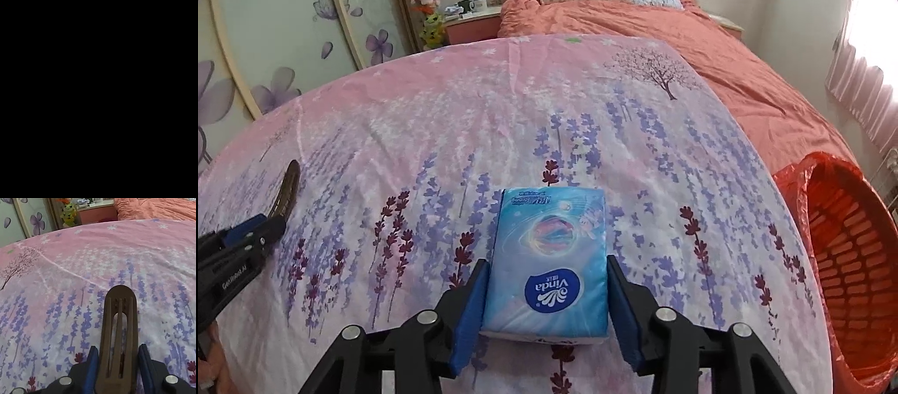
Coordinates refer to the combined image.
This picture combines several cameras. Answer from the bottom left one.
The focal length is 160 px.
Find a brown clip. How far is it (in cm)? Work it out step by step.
Location: (118, 348)
Edges: (100, 345), (137, 350)
Apparent span = √((137 - 100)² + (350 - 345)²) = 37 px
Real span ≈ 2.9 cm
Distance = focal length · real span / apparent span = 160 · 2.9 / 37 = 12.5 cm
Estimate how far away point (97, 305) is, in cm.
16.8
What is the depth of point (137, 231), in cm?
28.2
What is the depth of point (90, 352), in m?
0.11
